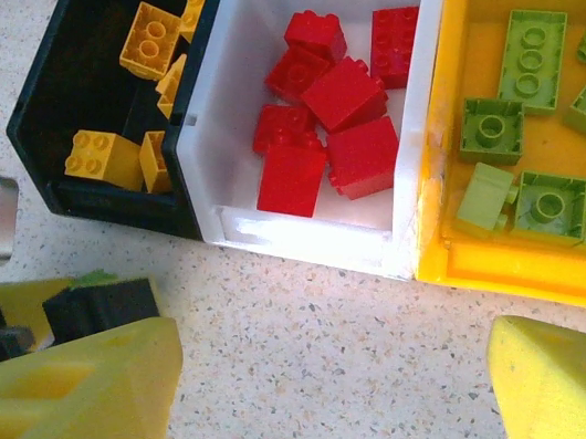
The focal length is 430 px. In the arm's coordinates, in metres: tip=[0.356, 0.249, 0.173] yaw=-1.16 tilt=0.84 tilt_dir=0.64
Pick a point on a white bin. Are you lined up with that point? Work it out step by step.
White bin: pixel (231, 121)
Spot straight below the gripper: (404, 338)
Gap right in the picture ~ -0.086 m
Gap up in the picture ~ 0.118 m
Picture right, in the arm's axes = (cos(yaw), sin(yaw)) = (cos(-1.16), sin(-1.16)) = (0.399, -0.917)
Picture up, in the arm's axes = (-sin(yaw), cos(yaw)) = (0.917, 0.399)
Move = gap right * picture right + gap up * picture up = -0.086 * (0.399, -0.917) + 0.118 * (0.917, 0.399) = (0.074, 0.126) m
Goal = tip + move = (0.356, 0.249) + (0.074, 0.126) = (0.430, 0.375) m
Distance to move = sqrt(0.074**2 + 0.126**2) = 0.146 m
Lined up (within 0.02 m)? 0.146 >= 0.02, so no
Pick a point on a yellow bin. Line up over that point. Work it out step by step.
Yellow bin: pixel (458, 42)
Spot straight below the gripper: (404, 338)
Gap right in the picture ~ 0.040 m
Gap up in the picture ~ 0.125 m
Picture right, in the arm's axes = (cos(yaw), sin(yaw)) = (cos(-1.16), sin(-1.16)) = (0.399, -0.917)
Picture up, in the arm's axes = (-sin(yaw), cos(yaw)) = (0.917, 0.399)
Move = gap right * picture right + gap up * picture up = 0.040 * (0.399, -0.917) + 0.125 * (0.917, 0.399) = (0.131, 0.013) m
Goal = tip + move = (0.356, 0.249) + (0.131, 0.013) = (0.487, 0.262) m
Distance to move = sqrt(0.131**2 + 0.013**2) = 0.132 m
Lined up before the move (within 0.02 m)? 0.132 >= 0.02, so no
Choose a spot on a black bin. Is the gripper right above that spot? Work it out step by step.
Black bin: pixel (49, 146)
Spot straight below the gripper: (404, 338)
Gap right in the picture ~ -0.211 m
Gap up in the picture ~ 0.116 m
Picture right, in the arm's axes = (cos(yaw), sin(yaw)) = (cos(-1.16), sin(-1.16)) = (0.399, -0.917)
Picture up, in the arm's axes = (-sin(yaw), cos(yaw)) = (0.917, 0.399)
Move = gap right * picture right + gap up * picture up = -0.211 * (0.399, -0.917) + 0.116 * (0.917, 0.399) = (0.022, 0.240) m
Goal = tip + move = (0.356, 0.249) + (0.022, 0.240) = (0.378, 0.489) m
Distance to move = sqrt(0.022**2 + 0.240**2) = 0.241 m
Lined up (within 0.02 m)? 0.241 >= 0.02, so no
